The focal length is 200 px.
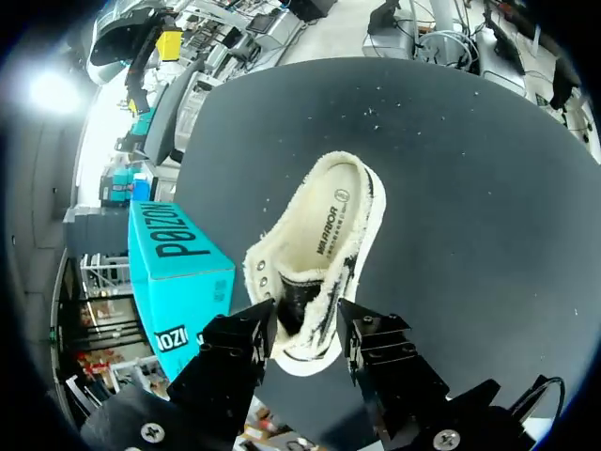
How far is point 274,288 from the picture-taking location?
0.167 meters

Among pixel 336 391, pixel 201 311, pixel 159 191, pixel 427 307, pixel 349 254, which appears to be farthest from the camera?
pixel 159 191

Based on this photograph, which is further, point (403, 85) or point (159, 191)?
point (159, 191)

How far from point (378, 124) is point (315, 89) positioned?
0.119 m

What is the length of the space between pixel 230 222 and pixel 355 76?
1.013ft

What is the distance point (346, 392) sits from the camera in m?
0.210

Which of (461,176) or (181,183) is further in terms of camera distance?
(181,183)

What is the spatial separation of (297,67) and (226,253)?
0.361 metres

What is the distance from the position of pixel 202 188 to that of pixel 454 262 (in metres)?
0.480

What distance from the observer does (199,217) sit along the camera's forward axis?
0.411m

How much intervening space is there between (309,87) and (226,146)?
207 mm

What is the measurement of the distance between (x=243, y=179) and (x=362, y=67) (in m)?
0.259

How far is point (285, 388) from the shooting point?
272 mm

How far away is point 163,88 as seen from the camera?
1386mm

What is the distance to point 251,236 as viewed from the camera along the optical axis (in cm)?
30.4

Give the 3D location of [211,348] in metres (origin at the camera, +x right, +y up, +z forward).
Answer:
(-0.040, -0.050, 0.067)

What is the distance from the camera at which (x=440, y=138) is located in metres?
0.152

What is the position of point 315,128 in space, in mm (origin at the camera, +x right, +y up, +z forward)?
(13, 135, 236)

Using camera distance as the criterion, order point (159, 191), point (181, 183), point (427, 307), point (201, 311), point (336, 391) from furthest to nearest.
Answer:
point (159, 191) → point (181, 183) → point (201, 311) → point (336, 391) → point (427, 307)

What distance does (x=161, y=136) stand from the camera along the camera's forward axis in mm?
815

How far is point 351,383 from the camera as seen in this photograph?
0.677ft

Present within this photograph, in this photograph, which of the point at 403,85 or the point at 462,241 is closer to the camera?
the point at 462,241

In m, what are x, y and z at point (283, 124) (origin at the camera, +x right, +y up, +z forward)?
(-0.035, 0.161, 0.269)
